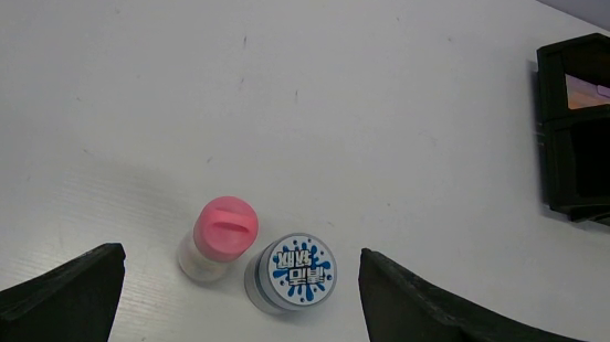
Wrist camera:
Sideways distance, fingertips to the pink-capped bottle?
0.6 inches left
I need the approach-axis distance from the fingertips to the pink-capped bottle.
3.6 inches
